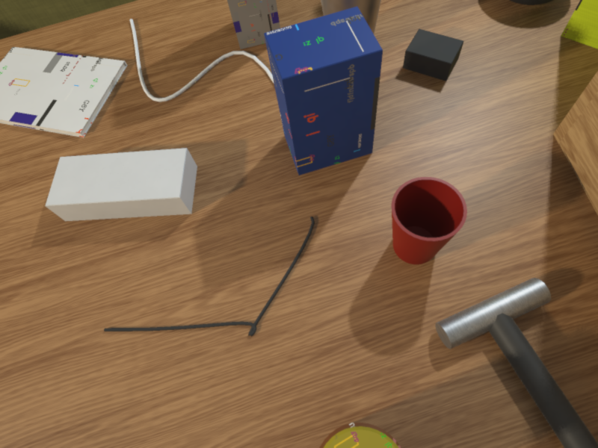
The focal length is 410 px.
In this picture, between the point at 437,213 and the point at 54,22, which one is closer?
the point at 437,213

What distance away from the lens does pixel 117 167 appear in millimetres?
495

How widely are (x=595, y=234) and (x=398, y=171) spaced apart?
221 mm

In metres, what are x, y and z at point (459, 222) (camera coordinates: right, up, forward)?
(0.149, 0.002, 0.380)

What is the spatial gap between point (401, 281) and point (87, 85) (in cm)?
53.0

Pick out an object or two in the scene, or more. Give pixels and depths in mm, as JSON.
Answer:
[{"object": "hammer", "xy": [520, 354], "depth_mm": 374}, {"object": "book", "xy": [54, 89], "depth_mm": 613}, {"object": "box", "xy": [327, 87], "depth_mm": 397}]

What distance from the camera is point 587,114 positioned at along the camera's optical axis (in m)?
0.42

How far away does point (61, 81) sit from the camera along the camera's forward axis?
62.0 centimetres

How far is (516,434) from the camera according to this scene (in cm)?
36.7

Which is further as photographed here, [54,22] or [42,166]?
[54,22]

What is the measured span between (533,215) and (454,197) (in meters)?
0.13

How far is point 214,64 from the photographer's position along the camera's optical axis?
0.61m

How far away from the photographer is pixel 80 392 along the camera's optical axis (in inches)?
16.57

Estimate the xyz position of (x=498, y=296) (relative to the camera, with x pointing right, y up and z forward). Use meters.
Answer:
(0.196, -0.071, 0.402)

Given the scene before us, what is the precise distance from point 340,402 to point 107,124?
48.3 cm

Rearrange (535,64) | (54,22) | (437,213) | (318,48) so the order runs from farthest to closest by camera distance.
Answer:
(54,22)
(535,64)
(437,213)
(318,48)

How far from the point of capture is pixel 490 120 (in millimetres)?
523

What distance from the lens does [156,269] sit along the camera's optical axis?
0.47m
